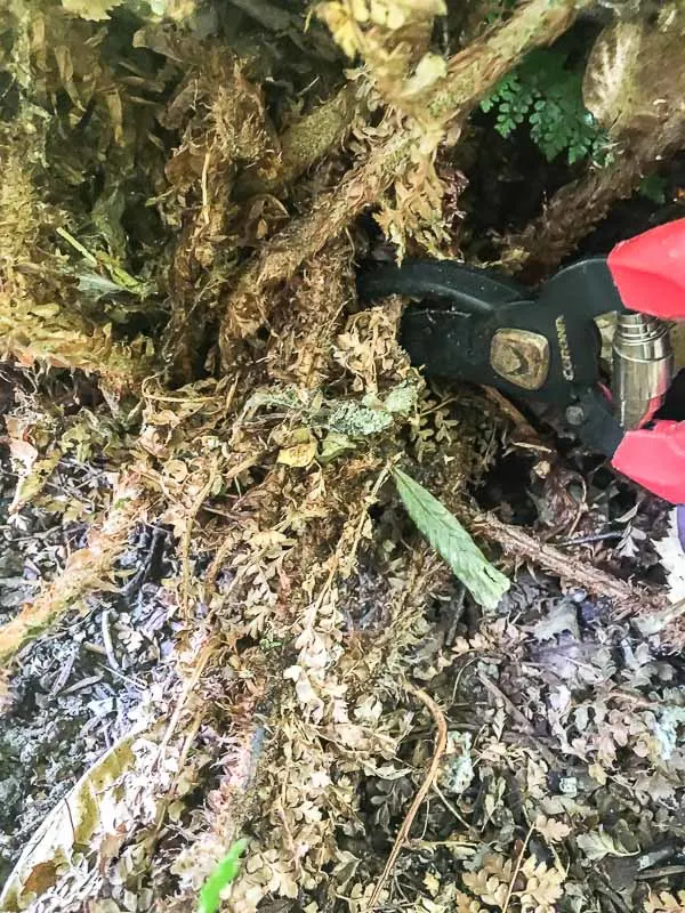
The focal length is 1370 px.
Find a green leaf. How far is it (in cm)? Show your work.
Position in the image: (451, 542)
Endpoints: (394, 470), (498, 602)
Apparent size = √((498 − 394)² + (602 − 470)²) = 168 px
True size ≈ 5.6 cm
Depth = focal length × true size / apparent size = 1370 × 5.6 / 168 = 45.7 cm
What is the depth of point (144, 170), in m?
0.439
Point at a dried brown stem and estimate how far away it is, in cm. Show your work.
Position in the image: (420, 793)
Endpoints: (370, 912), (436, 704)
Apparent size = √((436 − 370)² + (912 − 704)²) = 218 px
True size ≈ 7.6 cm
Depth = focal length × true size / apparent size = 1370 × 7.6 / 218 = 47.8 cm
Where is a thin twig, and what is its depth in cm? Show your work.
Position in the image: (562, 563)
Endpoints: (461, 515), (662, 606)
Apparent size = √((662 − 461)² + (606 − 515)²) = 221 px
True size ≈ 7.7 cm
Depth = focal length × true size / apparent size = 1370 × 7.7 / 221 = 47.7 cm
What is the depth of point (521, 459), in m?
0.507
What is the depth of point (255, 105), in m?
0.415
